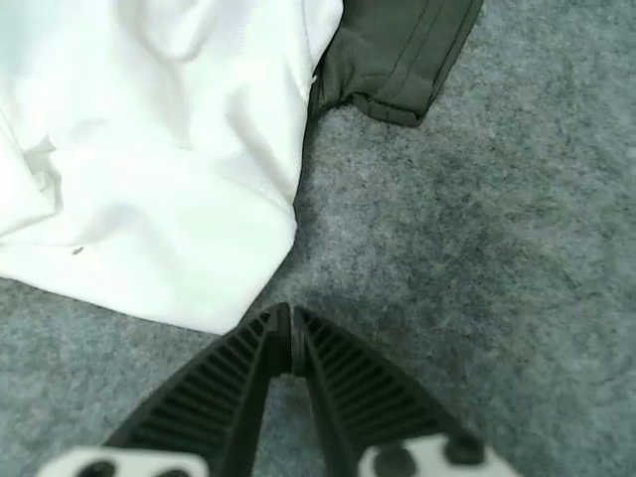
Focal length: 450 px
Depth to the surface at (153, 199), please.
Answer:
about 12.5 cm
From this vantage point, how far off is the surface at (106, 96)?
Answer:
about 12.9 cm
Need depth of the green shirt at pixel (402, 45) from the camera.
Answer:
about 17.9 cm
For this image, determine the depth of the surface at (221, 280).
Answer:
about 12.7 cm
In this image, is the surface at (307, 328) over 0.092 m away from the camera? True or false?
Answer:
true
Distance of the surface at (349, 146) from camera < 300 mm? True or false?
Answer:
true
